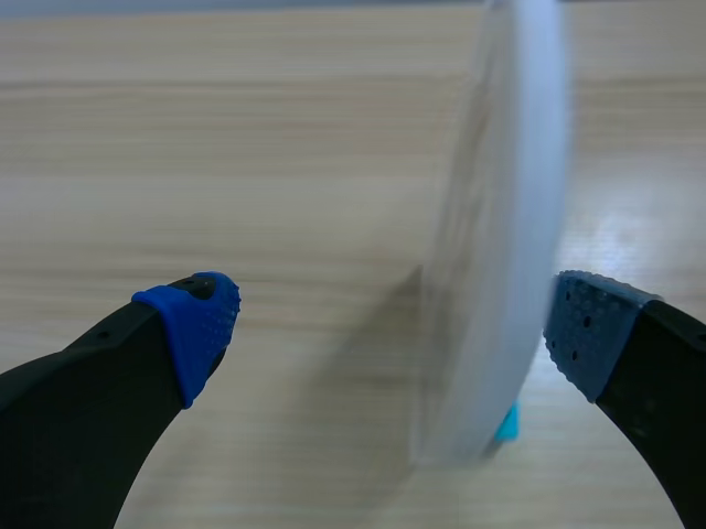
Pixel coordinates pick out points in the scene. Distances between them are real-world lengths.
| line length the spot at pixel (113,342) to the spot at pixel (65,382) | 0.011 meters. |
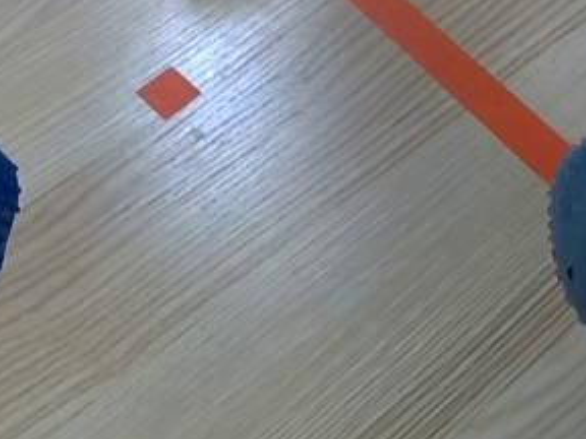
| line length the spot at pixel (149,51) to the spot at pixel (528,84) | 0.162 meters. |
